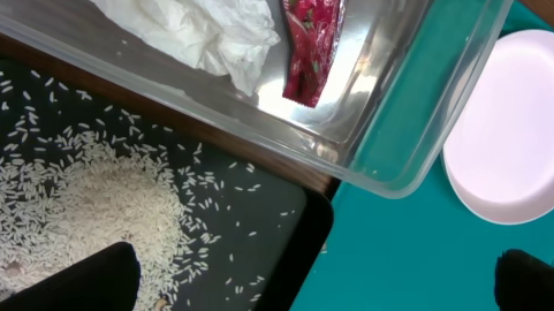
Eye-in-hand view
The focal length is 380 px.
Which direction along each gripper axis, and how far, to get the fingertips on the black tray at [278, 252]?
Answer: Left 1.4 inches; down 6.5 inches; forward 6.8 inches
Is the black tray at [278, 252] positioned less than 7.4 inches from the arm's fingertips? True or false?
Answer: False
